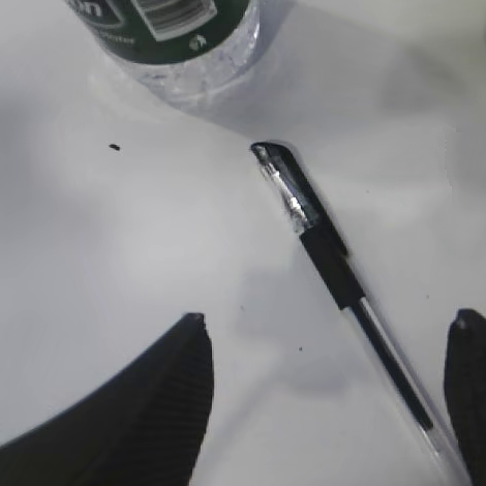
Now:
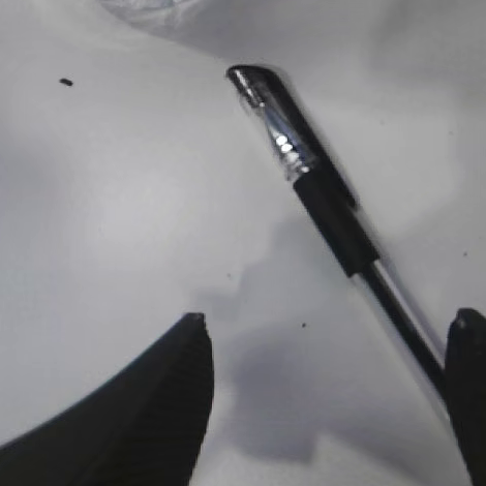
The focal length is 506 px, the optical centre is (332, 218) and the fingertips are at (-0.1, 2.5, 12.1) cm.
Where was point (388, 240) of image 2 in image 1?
[373, 283]
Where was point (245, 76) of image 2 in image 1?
[265, 150]
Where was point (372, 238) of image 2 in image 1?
[360, 280]
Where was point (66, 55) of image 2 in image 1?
[114, 125]
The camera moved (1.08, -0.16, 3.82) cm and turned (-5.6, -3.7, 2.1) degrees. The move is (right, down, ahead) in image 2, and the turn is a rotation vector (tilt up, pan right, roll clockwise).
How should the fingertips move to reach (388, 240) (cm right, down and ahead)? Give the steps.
Same point in image 1: (373, 283)
Lens distortion: small
Corrected for the turn = (373, 283) rotated by (5.6, 3.7, -2.1) degrees = (407, 231)
Shift in x = 407 - 388 = 19 px
Pixels from centre = 407 - 332 = 75 px
Depth = (focal length * move right - pixels from centre * move ahead) / shift = (506 * 1.08 - 75 * 3.82) / 19 = (546.48 - 286.5) / 19 = 259.98 / 19 = 13.7 cm
Right of the camera = (x - centre x) * depth / focal length = (388 - 332) * 13.7 / 506 = 1.5 cm
Down from the camera = (y - centre y) * depth / focal length = (240 - 218) * 13.7 / 506 = 0.6 cm
From the fingertips = (right, down, depth) - fingertips = (1.5, 0.6, 13.7) - (-0.1, 2.5, 12.1) = (1.6, -1.9, 1.6) cm
If I closed now, would that point be between the fingertips? no
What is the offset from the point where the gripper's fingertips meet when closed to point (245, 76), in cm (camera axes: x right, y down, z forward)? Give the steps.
Same point in image 1: (265, 150)
Lens distortion: small
Corrected for the turn = (265, 150) rotated by (5.6, 3.7, -2.1) degrees = (294, 101)
Shift in x = 294 - 245 = 49 px
Pixels from centre = 294 - 332 = -38 px
Depth = (focal length * move right - pixels from centre * move ahead) / shift = (506 * 1.08 - (-38) * 3.82) / 49 = (546.48 - (-145.16)) / 49 = 691.64 / 49 = 14.1 cm
Right of the camera = (x - centre x) * depth / focal length = (245 - 332) * 14.1 / 506 = -2.4 cm
Down from the camera = (y - centre y) * depth / focal length = (76 - 218) * 14.1 / 506 = -4.0 cm
From the fingertips = (right, down, depth) - fingertips = (-2.4, -4.0, 14.1) - (-0.1, 2.5, 12.1) = (-2.3, -6.5, 2.0) cm
If I closed now, would that point be between the fingertips? no
